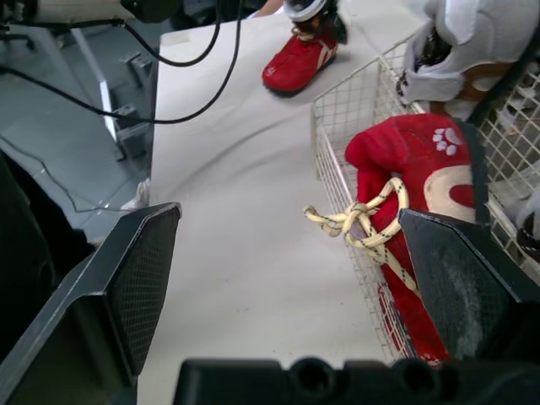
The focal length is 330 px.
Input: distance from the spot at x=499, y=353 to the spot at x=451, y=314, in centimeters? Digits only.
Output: 1.3
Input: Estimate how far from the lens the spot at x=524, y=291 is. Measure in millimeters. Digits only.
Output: 59
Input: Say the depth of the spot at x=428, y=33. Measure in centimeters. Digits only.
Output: 22.2
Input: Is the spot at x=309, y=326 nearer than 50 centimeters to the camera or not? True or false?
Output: true
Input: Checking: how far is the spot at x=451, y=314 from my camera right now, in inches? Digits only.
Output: 2.9
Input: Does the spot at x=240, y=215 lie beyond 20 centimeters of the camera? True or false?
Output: true
